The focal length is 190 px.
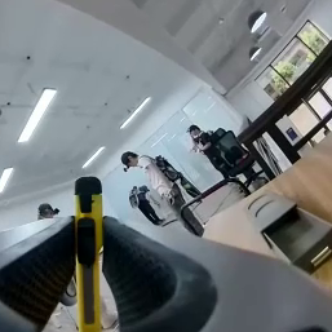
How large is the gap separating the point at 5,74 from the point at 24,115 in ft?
3.711

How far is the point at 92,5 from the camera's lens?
2.975ft

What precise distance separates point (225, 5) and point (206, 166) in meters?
4.210

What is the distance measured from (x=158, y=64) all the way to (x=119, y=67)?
4.472ft

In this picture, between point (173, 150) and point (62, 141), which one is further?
point (173, 150)

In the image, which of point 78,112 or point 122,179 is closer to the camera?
point 78,112

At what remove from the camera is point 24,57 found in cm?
199.1

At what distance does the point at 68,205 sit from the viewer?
528.0 centimetres

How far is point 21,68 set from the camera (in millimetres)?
2096

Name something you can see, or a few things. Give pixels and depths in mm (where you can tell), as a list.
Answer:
- knife (88,258): 104 mm
- box (298,233)

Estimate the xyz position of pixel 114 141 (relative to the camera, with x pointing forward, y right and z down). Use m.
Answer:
(6.002, -1.590, -0.747)

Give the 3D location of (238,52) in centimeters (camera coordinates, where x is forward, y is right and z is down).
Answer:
(602.3, 262.0, -353.4)

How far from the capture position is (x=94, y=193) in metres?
0.105

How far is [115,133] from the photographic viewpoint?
5943mm

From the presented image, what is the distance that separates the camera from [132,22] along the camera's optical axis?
4.299ft

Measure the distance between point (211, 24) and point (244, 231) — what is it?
18.414 feet

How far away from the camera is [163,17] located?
132.13 inches

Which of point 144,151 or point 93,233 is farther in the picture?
point 144,151
